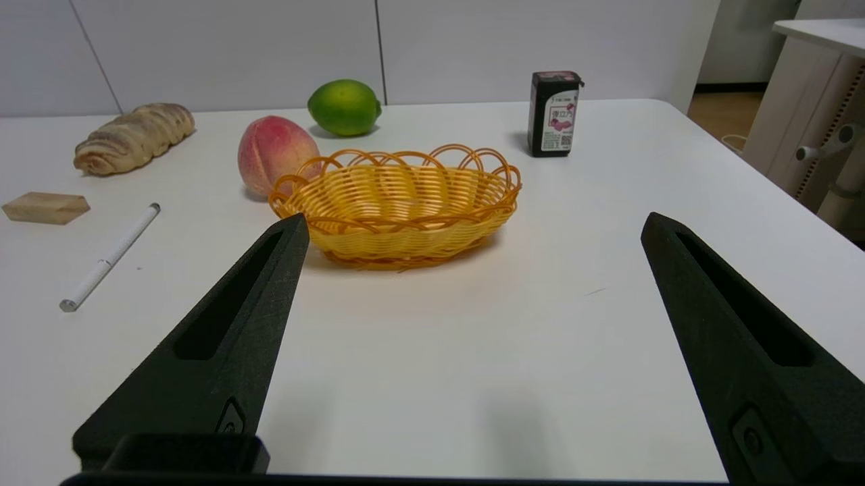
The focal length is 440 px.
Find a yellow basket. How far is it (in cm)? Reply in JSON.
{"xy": [424, 204], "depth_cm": 37.3}
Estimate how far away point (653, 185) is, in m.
0.42
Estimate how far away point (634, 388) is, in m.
0.23
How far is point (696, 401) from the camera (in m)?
0.23
